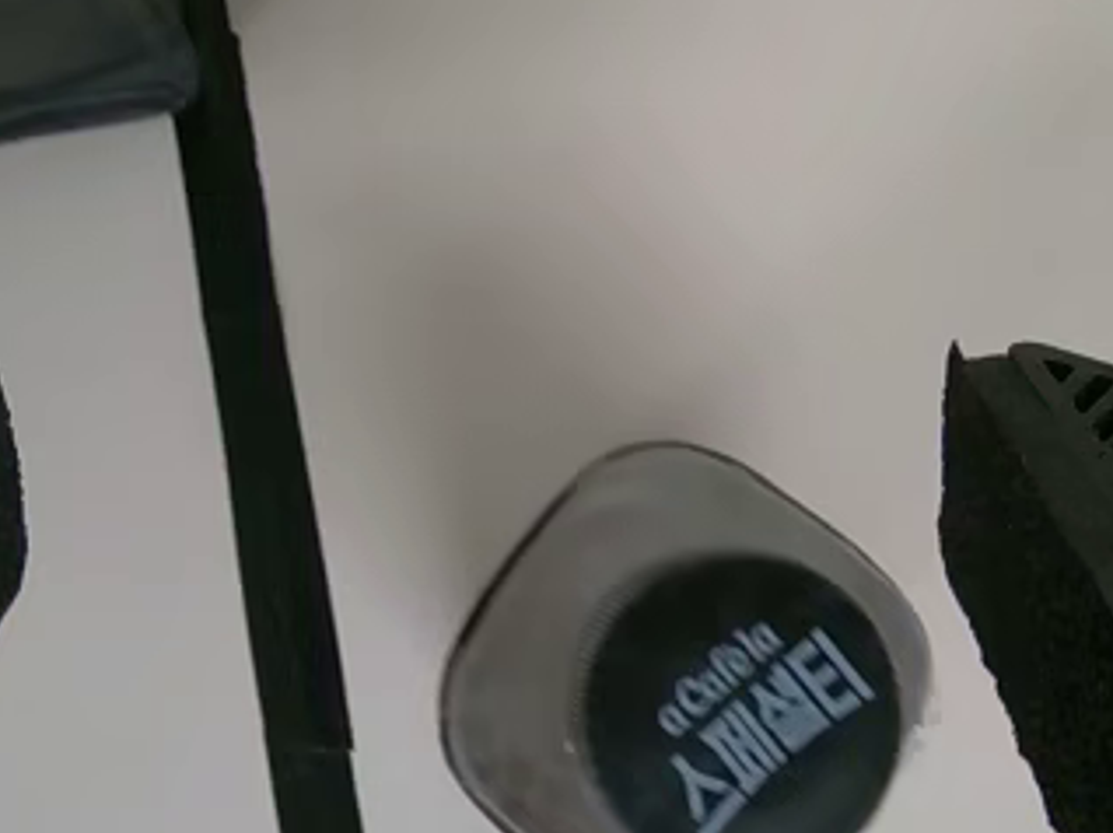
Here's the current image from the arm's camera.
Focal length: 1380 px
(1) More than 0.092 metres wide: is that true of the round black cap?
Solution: No
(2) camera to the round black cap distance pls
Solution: Depth: 0.164 metres.
